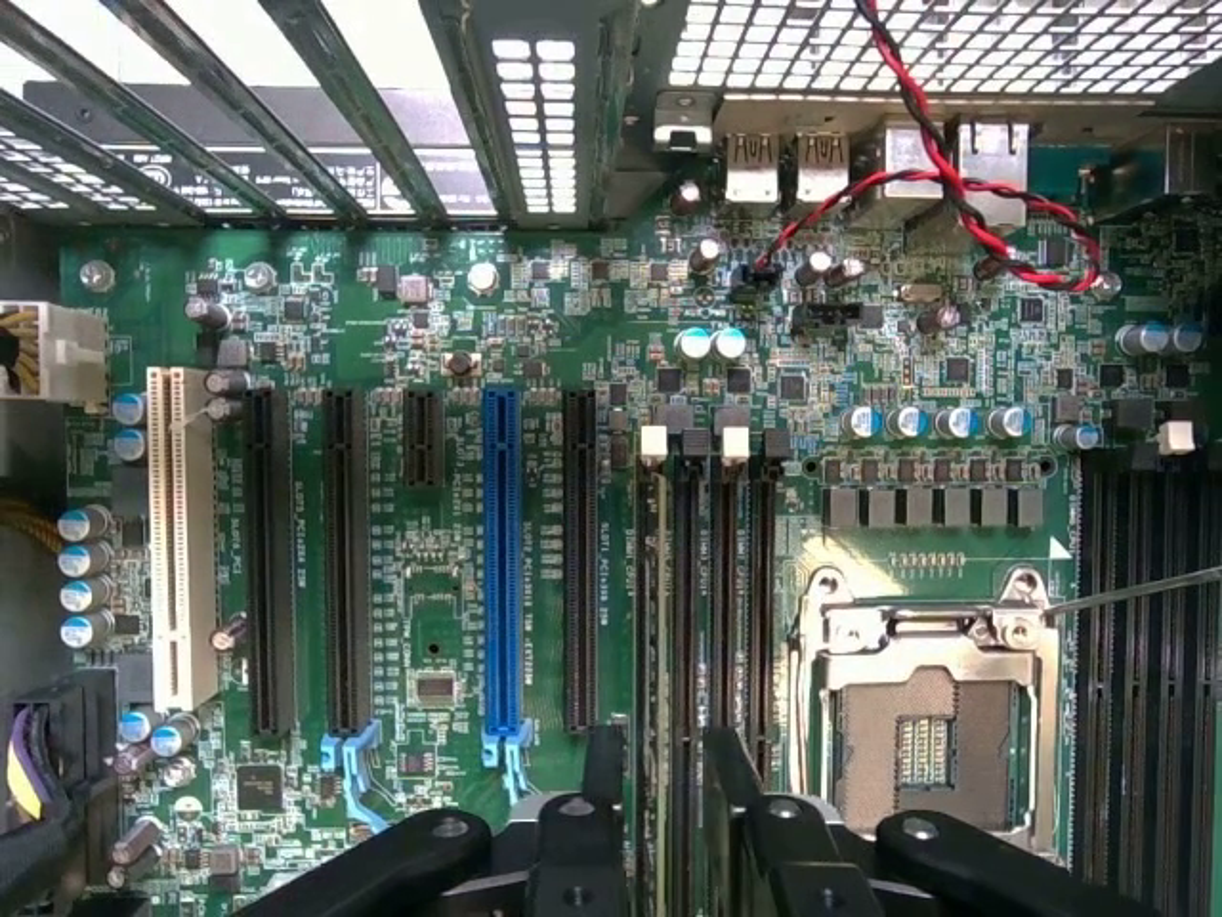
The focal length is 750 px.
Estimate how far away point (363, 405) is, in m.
0.196
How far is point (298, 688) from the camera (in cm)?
20.1
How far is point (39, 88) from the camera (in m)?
0.196
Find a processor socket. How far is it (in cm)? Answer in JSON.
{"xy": [936, 715], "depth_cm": 20.7}
